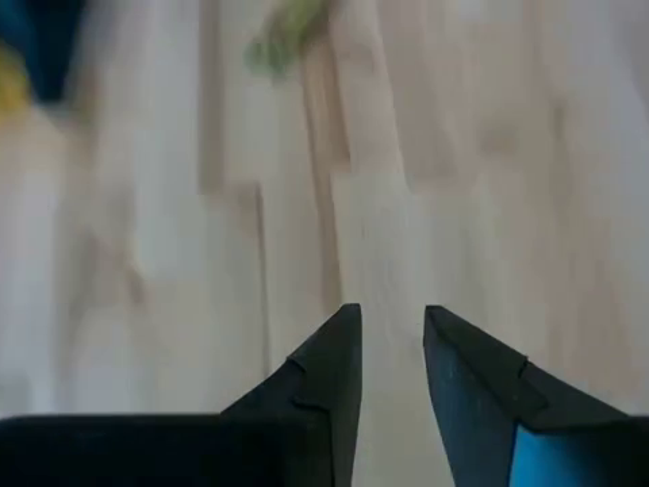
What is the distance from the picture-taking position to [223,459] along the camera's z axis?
3.6 cm

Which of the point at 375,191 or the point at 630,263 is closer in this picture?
the point at 630,263

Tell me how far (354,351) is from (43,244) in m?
0.293

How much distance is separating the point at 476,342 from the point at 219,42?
0.307 m

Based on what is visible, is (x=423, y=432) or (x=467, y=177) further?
(x=467, y=177)

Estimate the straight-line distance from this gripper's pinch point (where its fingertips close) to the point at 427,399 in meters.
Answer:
0.120

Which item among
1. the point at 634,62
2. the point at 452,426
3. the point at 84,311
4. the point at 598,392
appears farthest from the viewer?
the point at 84,311

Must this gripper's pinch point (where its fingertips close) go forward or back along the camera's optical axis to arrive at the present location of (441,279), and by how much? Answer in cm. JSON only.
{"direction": "forward", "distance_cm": 11.7}

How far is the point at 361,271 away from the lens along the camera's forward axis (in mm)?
239

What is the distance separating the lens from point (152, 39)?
0.338m

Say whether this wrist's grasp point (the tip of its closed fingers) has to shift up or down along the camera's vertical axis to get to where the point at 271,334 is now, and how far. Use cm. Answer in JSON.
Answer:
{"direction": "down", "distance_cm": 3.0}

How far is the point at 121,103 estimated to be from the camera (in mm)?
325

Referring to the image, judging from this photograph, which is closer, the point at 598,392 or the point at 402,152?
the point at 598,392

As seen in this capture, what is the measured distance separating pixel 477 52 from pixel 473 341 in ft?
0.772

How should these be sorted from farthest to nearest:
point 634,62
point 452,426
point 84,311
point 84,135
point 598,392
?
1. point 84,135
2. point 84,311
3. point 634,62
4. point 598,392
5. point 452,426

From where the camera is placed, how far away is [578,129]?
0.759ft

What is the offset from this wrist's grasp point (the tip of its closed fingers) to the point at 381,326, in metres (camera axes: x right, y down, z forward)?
(0.013, 0.023, 0.118)

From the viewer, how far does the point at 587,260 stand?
20.9cm

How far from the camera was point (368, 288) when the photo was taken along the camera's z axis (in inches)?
9.23

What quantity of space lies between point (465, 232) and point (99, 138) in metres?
0.260

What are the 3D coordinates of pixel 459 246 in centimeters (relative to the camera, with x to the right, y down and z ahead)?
(7.2, 0.2, 22.9)

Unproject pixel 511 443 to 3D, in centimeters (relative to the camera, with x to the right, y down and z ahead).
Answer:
(2.6, 2.8, 5.9)

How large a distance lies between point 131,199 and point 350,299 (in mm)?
163

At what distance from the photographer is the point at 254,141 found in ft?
0.932

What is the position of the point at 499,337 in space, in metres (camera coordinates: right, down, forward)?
(0.086, 0.046, 0.210)

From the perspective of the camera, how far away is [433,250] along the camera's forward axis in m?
0.232

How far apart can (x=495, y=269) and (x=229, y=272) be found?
0.149m
